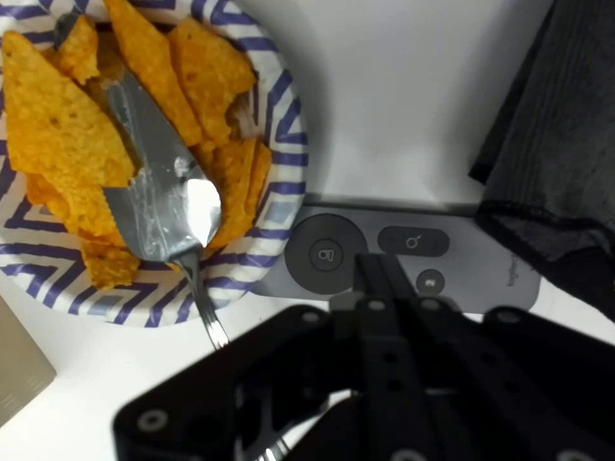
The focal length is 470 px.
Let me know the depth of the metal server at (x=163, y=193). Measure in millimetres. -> 198 millimetres
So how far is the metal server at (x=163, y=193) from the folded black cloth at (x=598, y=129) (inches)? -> 6.8 inches
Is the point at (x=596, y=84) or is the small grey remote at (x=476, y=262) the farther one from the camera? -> the small grey remote at (x=476, y=262)
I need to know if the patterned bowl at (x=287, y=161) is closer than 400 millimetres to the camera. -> yep
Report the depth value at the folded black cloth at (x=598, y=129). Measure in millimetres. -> 180 millimetres
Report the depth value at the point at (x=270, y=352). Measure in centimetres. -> 10.5 centimetres
